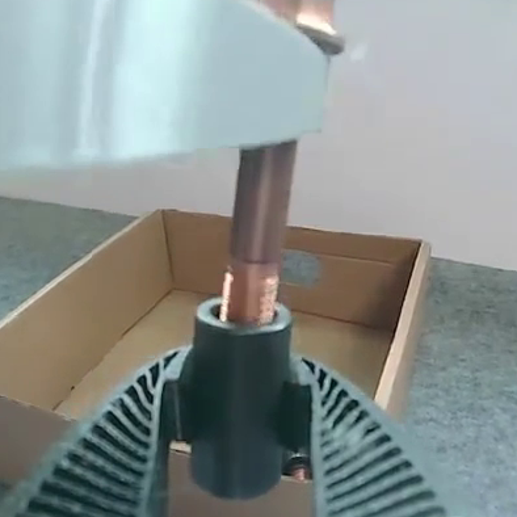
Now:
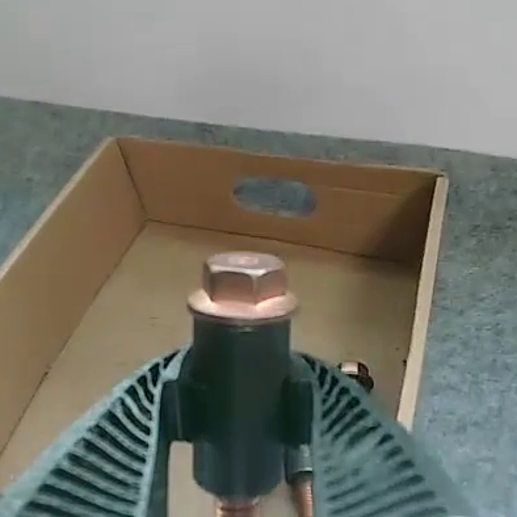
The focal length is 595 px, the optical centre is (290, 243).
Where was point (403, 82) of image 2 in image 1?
[399, 197]
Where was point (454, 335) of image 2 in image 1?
[437, 384]
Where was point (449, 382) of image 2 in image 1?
[431, 416]
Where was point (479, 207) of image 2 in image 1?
[462, 297]
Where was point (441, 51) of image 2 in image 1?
[430, 172]
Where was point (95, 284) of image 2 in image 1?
[124, 325]
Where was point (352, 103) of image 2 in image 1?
[357, 214]
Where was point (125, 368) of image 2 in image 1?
hidden
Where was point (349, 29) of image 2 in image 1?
[358, 152]
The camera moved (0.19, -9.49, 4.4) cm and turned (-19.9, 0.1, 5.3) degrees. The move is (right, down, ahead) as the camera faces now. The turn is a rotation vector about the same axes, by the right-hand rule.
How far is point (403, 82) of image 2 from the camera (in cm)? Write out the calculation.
In image 1: (399, 197)
Lens distortion: small
Corrected for the turn = (399, 197) rotated by (19.9, -0.1, -5.3) degrees = (393, -37)
Disparity in y = -37 - 82 = -119 px
Pixels from centre = -37 - 243 = -280 px
Depth = (focal length × move down - pixels from centre × move ahead) / disparity = (595 × (-9.49) - (-280) × 4.4) / (-119) = (-5646.55 - (-1232)) / (-119) = -4414.55 / (-119) = 37.1 cm
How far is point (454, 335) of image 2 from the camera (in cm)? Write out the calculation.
In image 1: (437, 384)
Lens distortion: small
Corrected for the turn = (437, 384) rotated by (19.9, -0.1, -5.3) degrees = (436, 161)
Disparity in y = 161 - 335 = -174 px
Pixels from centre = 161 - 243 = -82 px
Depth = (focal length × move down - pixels from centre × move ahead) / disparity = (595 × (-9.49) - (-82) × 4.4) / (-174) = (-5646.55 - (-360.8)) / (-174) = -5285.75 / (-174) = 30.4 cm
